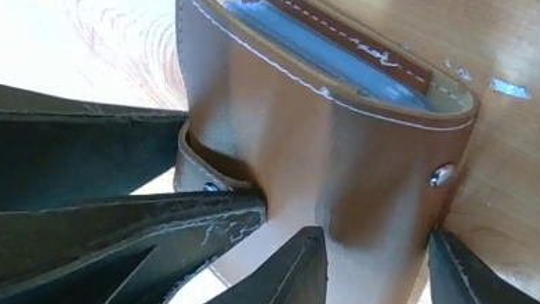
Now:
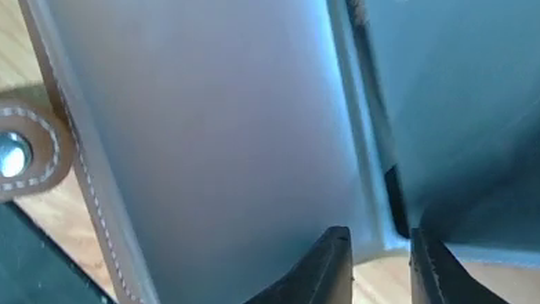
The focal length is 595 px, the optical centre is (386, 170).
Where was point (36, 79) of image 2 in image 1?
hidden
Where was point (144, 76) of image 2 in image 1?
hidden
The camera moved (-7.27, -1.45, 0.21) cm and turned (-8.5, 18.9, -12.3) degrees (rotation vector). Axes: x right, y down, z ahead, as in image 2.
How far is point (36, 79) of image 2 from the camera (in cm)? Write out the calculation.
Same point in image 1: hidden, so can't triangulate
Depth by eye: about 21.0 cm
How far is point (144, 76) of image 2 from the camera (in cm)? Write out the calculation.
Same point in image 1: hidden, so can't triangulate
Depth by eye: about 12.5 cm
